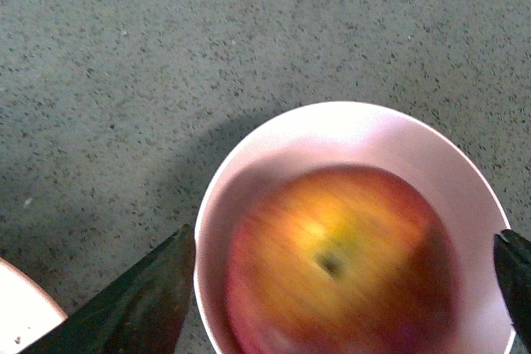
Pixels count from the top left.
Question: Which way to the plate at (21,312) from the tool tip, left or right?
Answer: Left

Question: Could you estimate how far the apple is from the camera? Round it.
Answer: 4 inches

